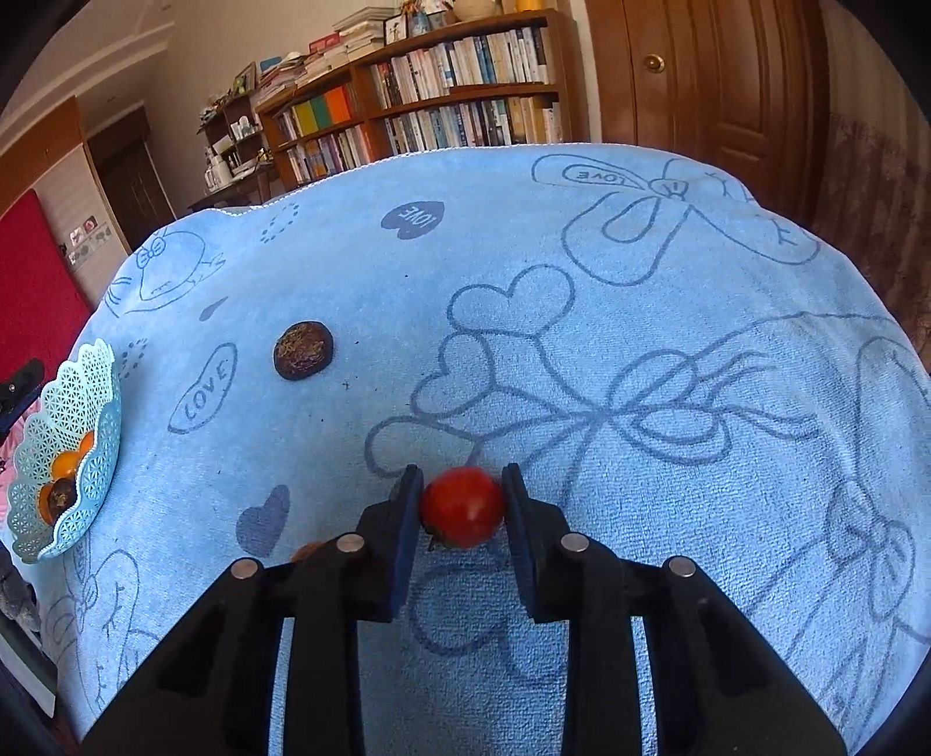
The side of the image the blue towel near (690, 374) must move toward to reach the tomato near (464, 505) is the left.
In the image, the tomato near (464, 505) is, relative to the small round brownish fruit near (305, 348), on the right.
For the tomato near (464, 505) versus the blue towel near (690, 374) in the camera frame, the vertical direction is down.
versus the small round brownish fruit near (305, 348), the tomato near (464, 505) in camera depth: closer
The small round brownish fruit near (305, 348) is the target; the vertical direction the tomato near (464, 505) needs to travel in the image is up.
